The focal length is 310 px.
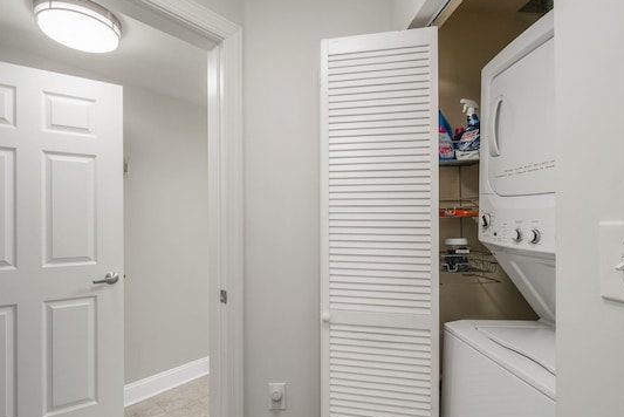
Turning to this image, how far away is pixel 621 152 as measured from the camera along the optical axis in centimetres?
56

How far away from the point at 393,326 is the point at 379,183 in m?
0.58

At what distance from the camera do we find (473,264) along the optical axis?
1.58m

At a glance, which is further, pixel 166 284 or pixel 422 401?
pixel 166 284

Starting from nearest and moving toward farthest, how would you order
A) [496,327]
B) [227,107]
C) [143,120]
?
[496,327] < [227,107] < [143,120]

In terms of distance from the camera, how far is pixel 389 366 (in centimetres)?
127

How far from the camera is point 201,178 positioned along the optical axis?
9.43 ft

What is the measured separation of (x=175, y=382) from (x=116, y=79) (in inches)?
96.3

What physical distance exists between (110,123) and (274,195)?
1.18 metres

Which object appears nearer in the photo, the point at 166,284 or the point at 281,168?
the point at 281,168

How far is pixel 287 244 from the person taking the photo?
1573 mm

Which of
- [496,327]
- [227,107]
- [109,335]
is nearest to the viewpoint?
[496,327]

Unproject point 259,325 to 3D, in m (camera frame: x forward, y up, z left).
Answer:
(1.53, -0.59, 0.27)

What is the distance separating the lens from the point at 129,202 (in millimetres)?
2351

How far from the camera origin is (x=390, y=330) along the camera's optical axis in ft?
4.22

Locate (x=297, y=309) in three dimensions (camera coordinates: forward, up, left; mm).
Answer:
(1554, -513, 77)

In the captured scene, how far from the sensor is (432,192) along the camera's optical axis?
1280 millimetres

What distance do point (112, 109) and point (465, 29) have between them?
6.65 feet

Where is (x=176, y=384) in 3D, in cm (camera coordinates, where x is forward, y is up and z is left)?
(248, -148, 114)

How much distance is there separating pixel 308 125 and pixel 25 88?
1529mm

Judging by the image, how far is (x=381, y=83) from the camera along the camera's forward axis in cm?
133

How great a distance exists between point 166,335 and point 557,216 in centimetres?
273
